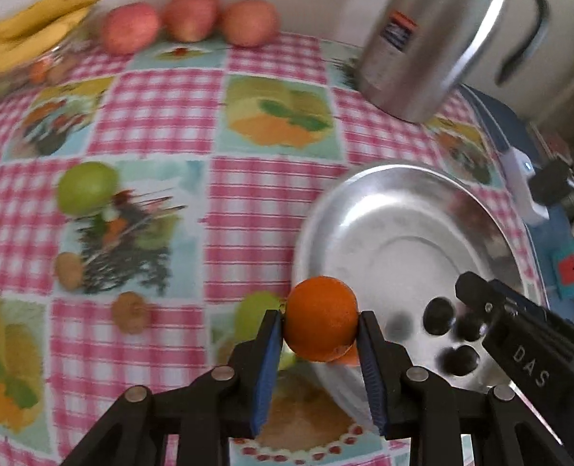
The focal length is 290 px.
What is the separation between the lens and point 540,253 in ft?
0.943

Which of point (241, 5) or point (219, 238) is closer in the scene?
point (219, 238)

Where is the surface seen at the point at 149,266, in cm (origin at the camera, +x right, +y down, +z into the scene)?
(-9.8, 2.3, 19.1)

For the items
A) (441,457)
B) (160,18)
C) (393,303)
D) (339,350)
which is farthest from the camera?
(160,18)

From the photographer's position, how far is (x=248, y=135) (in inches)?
9.96

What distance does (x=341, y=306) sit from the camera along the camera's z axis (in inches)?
4.34

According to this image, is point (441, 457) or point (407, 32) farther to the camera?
point (407, 32)

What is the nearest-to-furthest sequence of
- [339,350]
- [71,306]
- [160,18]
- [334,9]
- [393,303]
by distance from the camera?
1. [339,350]
2. [71,306]
3. [393,303]
4. [160,18]
5. [334,9]

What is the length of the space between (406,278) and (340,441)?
0.463ft

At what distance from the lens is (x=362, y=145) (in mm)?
276

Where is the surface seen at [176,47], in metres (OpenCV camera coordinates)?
(-0.146, -0.233, 0.299)

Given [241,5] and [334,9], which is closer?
[241,5]

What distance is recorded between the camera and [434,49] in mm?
231

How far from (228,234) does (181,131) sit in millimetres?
109

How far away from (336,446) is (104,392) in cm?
16.3

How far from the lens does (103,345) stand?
0.526 feet

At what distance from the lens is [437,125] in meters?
0.336

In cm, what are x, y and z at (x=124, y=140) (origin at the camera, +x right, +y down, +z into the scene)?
(-14.8, -8.3, 22.6)

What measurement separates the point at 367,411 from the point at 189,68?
0.358 meters

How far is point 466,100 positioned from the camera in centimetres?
39.3

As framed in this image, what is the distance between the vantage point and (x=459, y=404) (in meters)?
0.059

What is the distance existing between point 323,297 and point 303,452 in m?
0.131
